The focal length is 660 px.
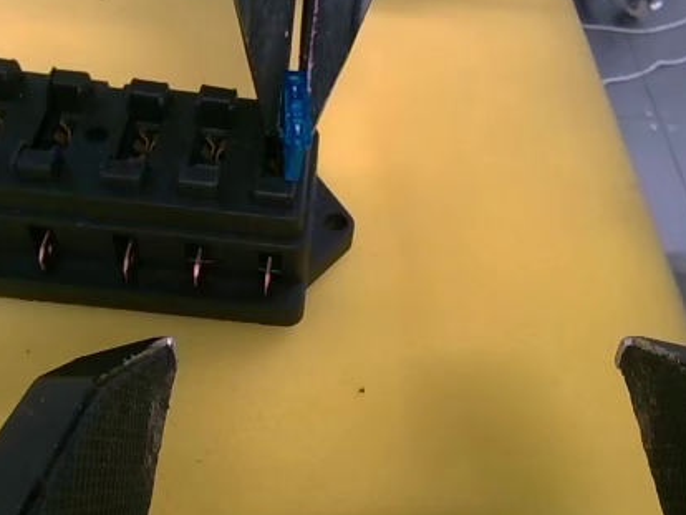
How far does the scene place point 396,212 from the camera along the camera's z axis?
0.170 m

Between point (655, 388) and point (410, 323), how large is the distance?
67mm

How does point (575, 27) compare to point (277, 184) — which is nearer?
point (277, 184)

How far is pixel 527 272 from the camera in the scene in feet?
0.536

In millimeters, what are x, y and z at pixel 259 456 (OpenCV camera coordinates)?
(-17, 40, 129)

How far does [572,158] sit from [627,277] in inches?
1.67

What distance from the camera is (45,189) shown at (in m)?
0.125

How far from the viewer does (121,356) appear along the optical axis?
85 mm

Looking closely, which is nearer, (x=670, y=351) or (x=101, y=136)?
(x=670, y=351)

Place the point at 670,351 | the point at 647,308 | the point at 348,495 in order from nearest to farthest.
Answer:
the point at 670,351 < the point at 348,495 < the point at 647,308

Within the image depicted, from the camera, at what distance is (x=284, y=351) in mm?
144

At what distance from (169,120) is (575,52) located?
15.0 centimetres

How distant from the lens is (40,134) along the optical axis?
0.441 feet

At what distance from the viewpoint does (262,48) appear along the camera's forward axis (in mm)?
124

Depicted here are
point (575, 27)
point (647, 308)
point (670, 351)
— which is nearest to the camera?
point (670, 351)

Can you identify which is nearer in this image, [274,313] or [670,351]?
[670,351]

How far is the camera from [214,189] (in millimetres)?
128

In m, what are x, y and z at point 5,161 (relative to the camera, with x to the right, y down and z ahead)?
(-0.067, -0.019, 0.128)

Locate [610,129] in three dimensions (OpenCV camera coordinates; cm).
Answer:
(8.2, -3.9, 20.3)

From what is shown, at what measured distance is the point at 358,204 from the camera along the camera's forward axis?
171 mm

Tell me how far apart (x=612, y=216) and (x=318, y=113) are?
0.309 feet

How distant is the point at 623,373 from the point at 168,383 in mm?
70
